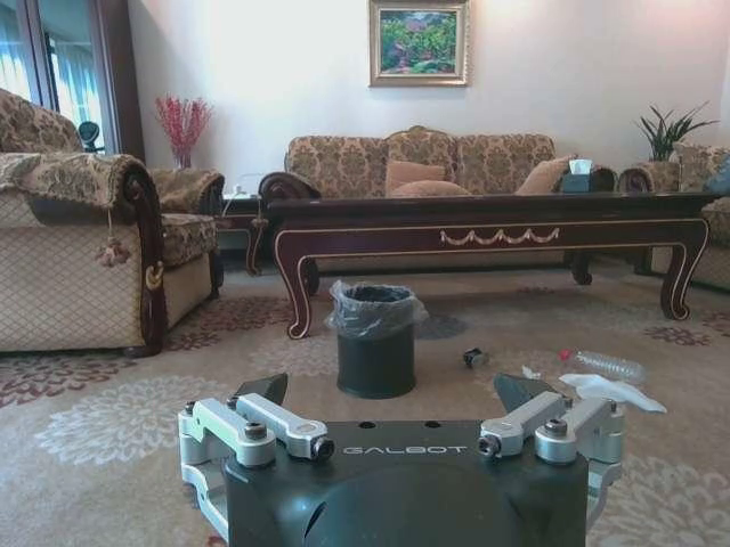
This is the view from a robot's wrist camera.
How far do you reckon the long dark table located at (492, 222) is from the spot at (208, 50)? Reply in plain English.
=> The vector from the long dark table located at (492, 222) to the spot at (208, 50) has a length of 292 cm.
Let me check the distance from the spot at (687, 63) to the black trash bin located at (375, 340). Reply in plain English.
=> The spot at (687, 63) and the black trash bin located at (375, 340) sit about 415 cm from each other.
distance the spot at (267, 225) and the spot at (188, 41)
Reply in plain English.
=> A straight line from the spot at (267, 225) to the spot at (188, 41) would be 182 cm long.
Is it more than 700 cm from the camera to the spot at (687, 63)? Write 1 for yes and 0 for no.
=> 0
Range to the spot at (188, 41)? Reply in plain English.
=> In this image, the depth of the spot at (188, 41) is roughly 343 cm.
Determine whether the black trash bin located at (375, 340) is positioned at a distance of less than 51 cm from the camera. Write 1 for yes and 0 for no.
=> 0
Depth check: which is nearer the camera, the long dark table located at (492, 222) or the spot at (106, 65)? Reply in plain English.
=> Between the spot at (106, 65) and the long dark table located at (492, 222), the nearer to the camera turns out to be the long dark table located at (492, 222).
